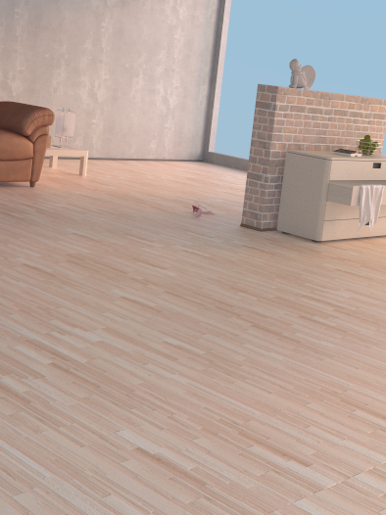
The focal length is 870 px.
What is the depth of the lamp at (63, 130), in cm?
818.6
